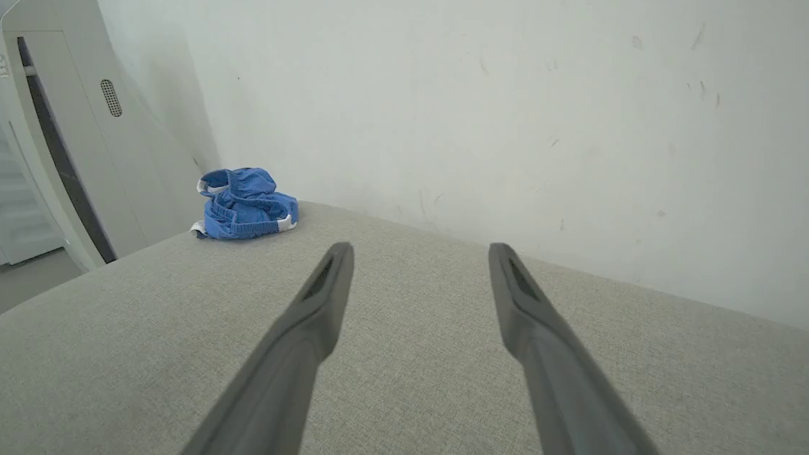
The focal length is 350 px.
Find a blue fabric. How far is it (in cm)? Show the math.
Location: (245, 206)
Edges: (205, 206), (295, 200)
Size in pixels = √((295 − 205)² + (206 − 200)²) = 90 px
Physical size ≈ 12.9 cm
Distance from the camera = focal length × physical size / size in pixels = 350 × 12.9 / 90 = 50.2 cm
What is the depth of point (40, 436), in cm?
24.3
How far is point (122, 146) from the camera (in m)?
0.822
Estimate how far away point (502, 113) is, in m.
0.542
